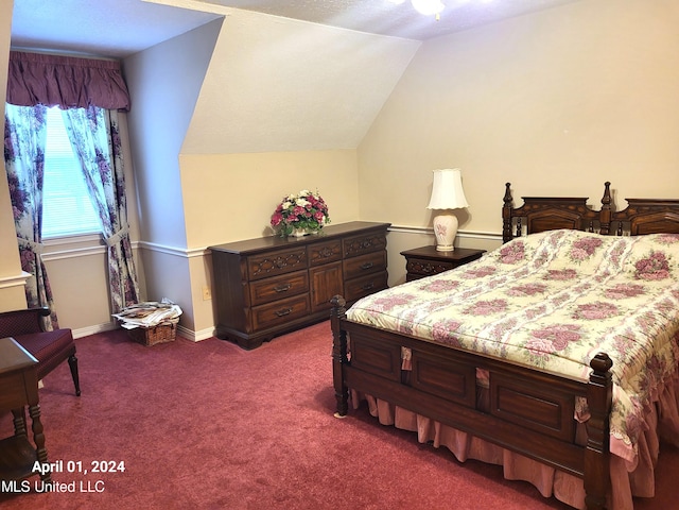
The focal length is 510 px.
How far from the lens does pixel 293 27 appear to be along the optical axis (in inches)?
142

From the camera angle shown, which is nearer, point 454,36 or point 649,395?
point 649,395

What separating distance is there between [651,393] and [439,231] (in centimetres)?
245

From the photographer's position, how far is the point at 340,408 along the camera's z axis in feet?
9.57

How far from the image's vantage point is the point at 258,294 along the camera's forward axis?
4.05 meters

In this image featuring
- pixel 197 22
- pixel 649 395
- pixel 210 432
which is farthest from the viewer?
pixel 197 22

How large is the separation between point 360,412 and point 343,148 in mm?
3031

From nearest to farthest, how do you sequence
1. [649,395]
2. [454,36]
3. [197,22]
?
[649,395]
[197,22]
[454,36]

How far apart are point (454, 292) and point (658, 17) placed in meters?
2.24

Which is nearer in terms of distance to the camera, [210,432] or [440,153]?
[210,432]

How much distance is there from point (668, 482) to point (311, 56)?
11.4 ft

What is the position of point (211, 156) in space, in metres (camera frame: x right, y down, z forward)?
(-1.05, -0.81, 4.24)

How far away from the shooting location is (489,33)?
4.11 meters

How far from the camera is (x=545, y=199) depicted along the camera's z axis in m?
3.95

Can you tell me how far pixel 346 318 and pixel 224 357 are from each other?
143 cm

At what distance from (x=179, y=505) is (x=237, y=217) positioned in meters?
2.62

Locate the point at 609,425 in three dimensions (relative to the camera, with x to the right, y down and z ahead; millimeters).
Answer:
(998, 629, 1901)

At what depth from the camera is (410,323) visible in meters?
2.56

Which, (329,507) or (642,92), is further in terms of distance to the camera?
(642,92)

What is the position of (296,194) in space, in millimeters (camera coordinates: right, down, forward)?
(-393, -548, 4707)

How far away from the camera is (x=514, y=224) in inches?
166

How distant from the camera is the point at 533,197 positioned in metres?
4.06

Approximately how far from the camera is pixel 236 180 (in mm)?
4402
